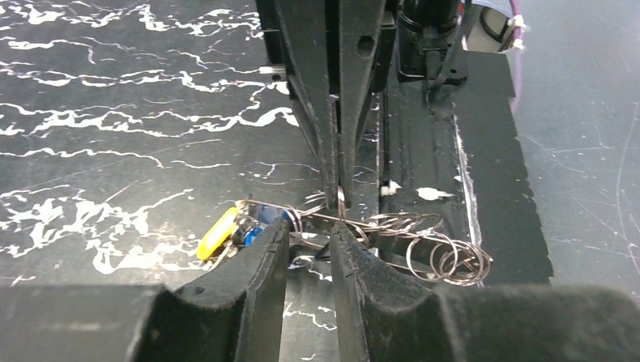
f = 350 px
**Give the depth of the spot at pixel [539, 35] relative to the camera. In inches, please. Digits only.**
15.7

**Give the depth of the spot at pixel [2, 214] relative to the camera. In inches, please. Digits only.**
11.2

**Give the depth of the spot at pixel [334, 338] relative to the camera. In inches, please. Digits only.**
9.2

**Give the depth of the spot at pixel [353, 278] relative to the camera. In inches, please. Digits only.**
3.3

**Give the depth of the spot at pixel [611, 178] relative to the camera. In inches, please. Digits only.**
11.8

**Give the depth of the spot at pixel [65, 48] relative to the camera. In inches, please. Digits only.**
15.5

